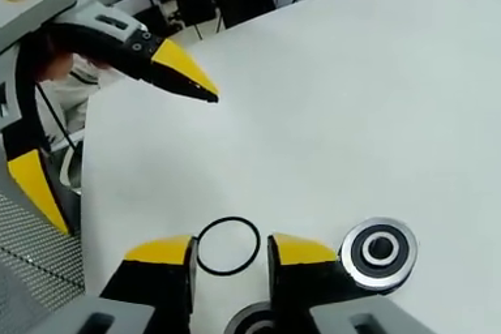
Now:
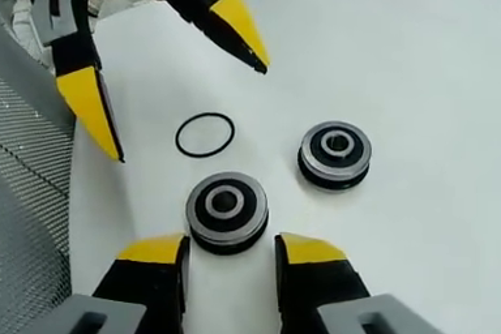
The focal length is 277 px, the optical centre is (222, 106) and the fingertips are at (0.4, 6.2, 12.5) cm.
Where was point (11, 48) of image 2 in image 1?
out of view
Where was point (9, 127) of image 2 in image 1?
[6, 227]
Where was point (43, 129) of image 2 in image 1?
[38, 226]
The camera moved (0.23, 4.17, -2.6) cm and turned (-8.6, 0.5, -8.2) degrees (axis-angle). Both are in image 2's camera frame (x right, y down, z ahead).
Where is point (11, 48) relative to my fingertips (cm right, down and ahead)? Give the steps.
In image 1: out of view, so can't triangulate
Depth by eye ≈ 21.8 cm
Right of the camera ≈ -21.6 cm
Down from the camera ≈ -5.9 cm
From the fingertips = (right, down, depth) - fingertips = (-21.6, -5.9, 21.8) - (0.4, 6.2, 12.5) = (-22.0, -12.1, 9.3) cm
Between the fingers? no
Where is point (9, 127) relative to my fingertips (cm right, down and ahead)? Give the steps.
In image 1: (6, 227)
Lens distortion: too large to triangulate
Depth by eye ≈ 19.5 cm
Right of the camera ≈ -19.2 cm
Down from the camera ≈ 1.9 cm
From the fingertips = (right, down, depth) - fingertips = (-19.2, 1.9, 19.5) - (0.4, 6.2, 12.5) = (-19.6, -4.3, 7.0) cm
Between the fingers? no
